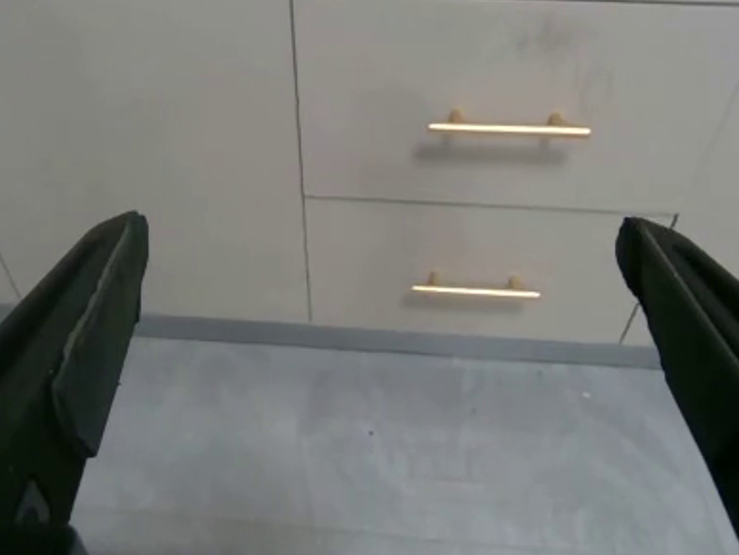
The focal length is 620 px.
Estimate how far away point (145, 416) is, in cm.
81.6
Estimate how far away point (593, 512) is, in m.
0.704
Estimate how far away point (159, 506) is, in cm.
72.9
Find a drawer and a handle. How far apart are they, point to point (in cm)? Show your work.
Drawer: pixel (631, 67), depth ~ 56.4 cm
Handle: pixel (559, 128), depth ~ 60.1 cm
Difference in the image plane ~ 7.2 cm
Depth difference = 60.1 - 56.4 = 3.7 cm
Straight-line distance = sqrt(difference in the image plane**2 + depth difference**2) = sqrt(7.2**2 + 3.7**2) = 8.1 cm
